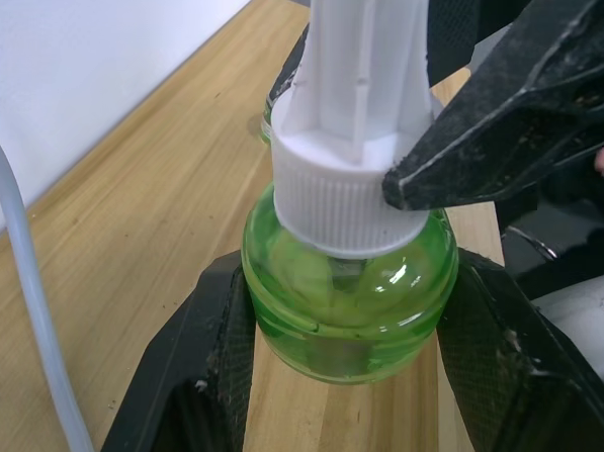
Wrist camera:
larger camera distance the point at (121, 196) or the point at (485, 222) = point at (485, 222)
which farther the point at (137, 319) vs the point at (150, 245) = point at (150, 245)
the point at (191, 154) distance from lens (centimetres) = 27.1
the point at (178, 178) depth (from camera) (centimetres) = 25.4
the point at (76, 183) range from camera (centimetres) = 23.4
